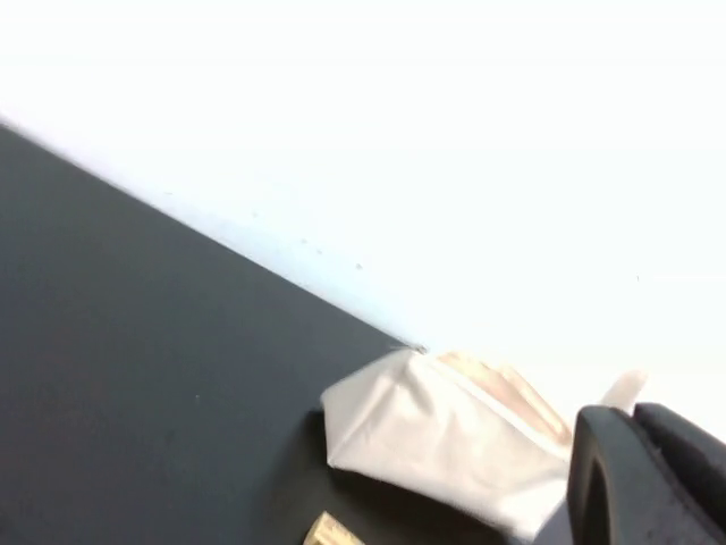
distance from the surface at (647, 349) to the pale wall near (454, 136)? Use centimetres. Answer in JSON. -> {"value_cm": 36.9}
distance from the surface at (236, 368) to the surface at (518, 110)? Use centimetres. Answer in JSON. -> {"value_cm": 34.9}
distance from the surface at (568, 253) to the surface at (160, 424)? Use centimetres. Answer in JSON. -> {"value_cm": 47.8}
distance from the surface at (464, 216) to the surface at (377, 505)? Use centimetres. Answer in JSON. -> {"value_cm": 32.3}
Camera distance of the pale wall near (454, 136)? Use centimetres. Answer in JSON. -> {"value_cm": 64.7}
